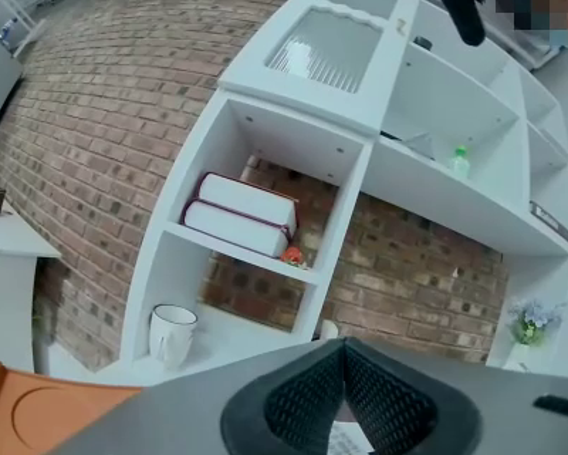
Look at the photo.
Q1. I'd like the distance from the camera to the shelves @ column 317, row 165. Answer in centimeters. Just the number.
A1. 48.3

